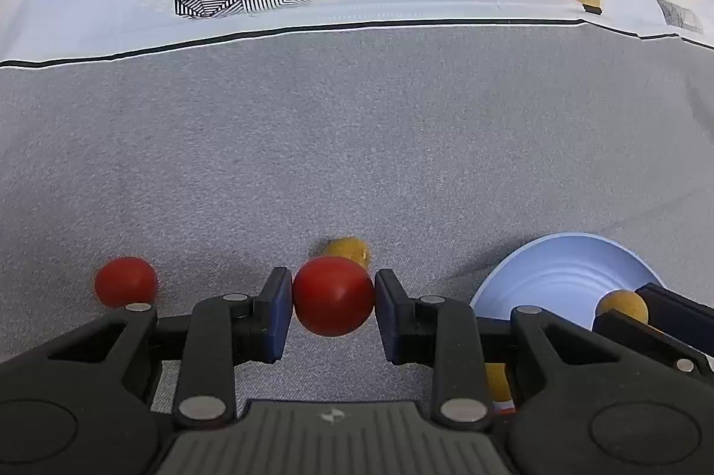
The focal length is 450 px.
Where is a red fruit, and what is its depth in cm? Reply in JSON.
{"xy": [333, 290], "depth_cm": 13.8}
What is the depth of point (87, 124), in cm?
26.3
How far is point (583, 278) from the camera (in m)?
0.261
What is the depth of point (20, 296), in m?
0.203
